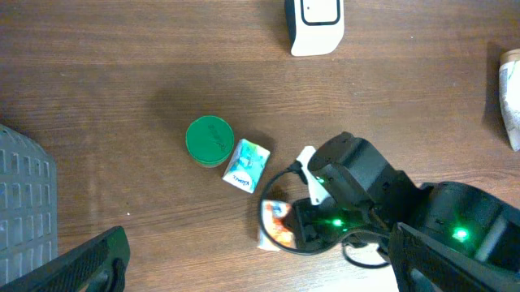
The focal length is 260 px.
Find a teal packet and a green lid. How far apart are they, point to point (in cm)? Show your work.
Teal packet: pixel (249, 157), depth ≈ 42.1 cm
Green lid: pixel (210, 137), depth ≈ 36.3 cm
Gap across the image ≈ 6.0 cm
Depth gap = 42.1 - 36.3 = 5.8 cm
Distance = √(gap across the image² + depth gap²) = √(6.0² + 5.8²) = 8.3 cm
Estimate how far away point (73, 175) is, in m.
0.394
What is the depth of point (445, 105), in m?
0.557
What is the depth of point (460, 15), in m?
0.608
